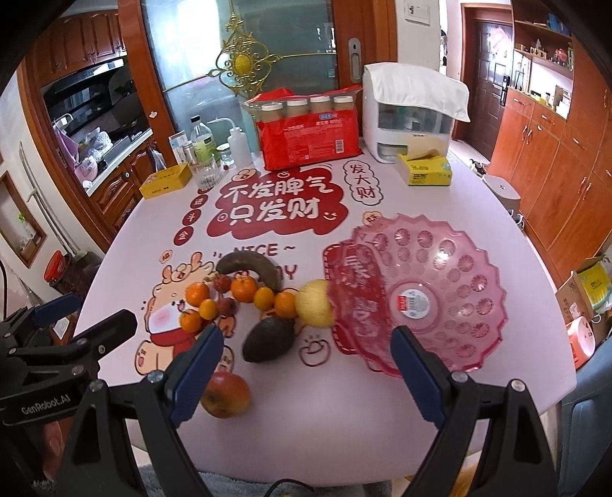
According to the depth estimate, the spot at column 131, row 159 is 129.3 cm from the camera.
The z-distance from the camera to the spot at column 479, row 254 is 31.1 cm.
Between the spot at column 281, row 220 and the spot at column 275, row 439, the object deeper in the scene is the spot at column 281, row 220.
